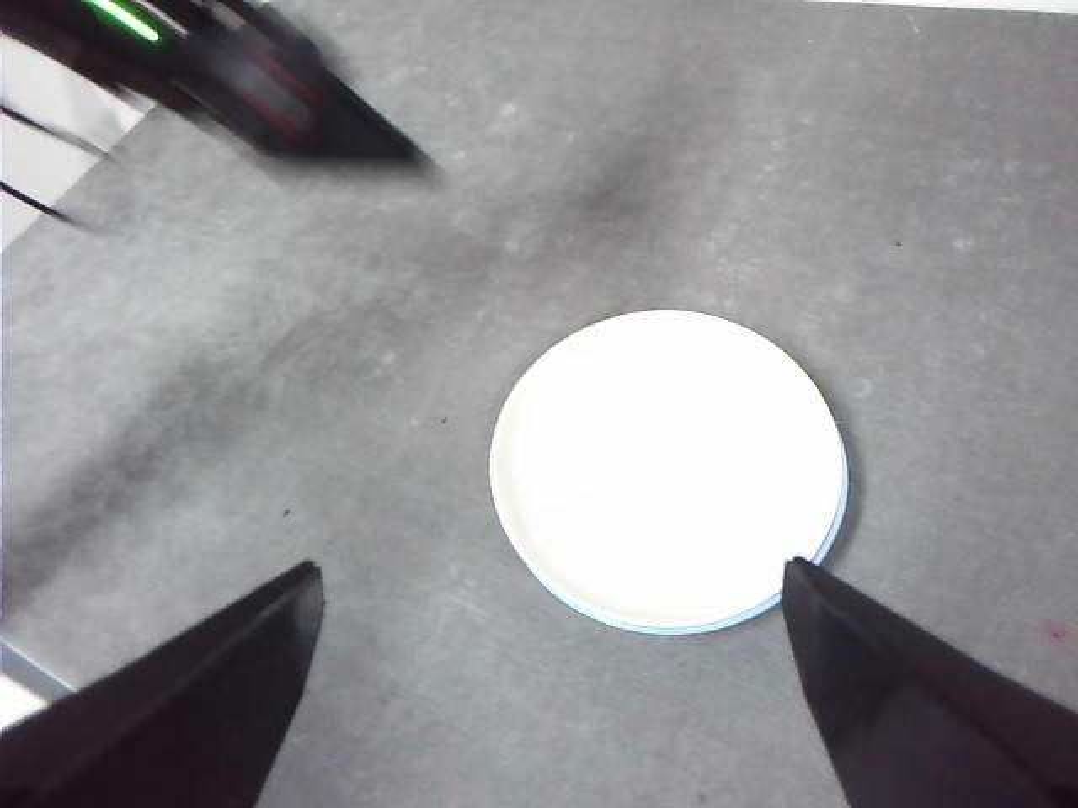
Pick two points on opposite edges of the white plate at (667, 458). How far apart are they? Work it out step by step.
Real size: about 20.7 cm
Opposite edges: (549, 589), (785, 353)
Size in the image = sqrt((785 - 549)^2 + (589 - 353)^2) = 334 px
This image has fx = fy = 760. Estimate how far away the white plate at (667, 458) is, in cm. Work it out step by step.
Depth = focal length * real size / size in the image = 760 * 20.7 / 334 = 47.1 cm
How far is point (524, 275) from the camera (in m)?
0.590
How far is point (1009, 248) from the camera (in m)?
0.512
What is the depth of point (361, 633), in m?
0.454
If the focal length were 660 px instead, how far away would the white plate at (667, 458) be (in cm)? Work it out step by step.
Depth = focal length * real size / size in the image = 660 * 20.7 / 334 = 40.9 cm
